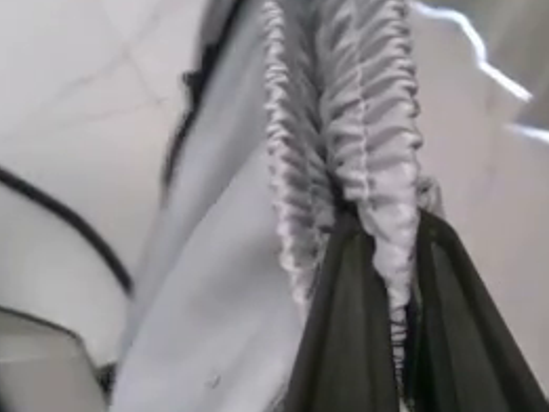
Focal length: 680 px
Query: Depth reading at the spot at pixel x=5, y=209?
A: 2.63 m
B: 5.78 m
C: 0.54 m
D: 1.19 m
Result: D
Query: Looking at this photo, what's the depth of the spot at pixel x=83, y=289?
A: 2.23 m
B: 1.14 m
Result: B
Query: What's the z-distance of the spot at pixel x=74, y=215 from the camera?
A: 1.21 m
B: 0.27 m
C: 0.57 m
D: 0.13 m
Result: A
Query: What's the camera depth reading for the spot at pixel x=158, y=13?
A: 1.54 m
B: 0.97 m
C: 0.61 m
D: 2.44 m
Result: A
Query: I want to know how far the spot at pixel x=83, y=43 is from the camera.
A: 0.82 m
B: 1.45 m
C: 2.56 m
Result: B
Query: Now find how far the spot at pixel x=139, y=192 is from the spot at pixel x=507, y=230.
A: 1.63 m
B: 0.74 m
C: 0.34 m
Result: B
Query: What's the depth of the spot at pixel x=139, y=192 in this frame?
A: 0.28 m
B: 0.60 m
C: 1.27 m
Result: C
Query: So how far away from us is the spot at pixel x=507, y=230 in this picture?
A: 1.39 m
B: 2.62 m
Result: A
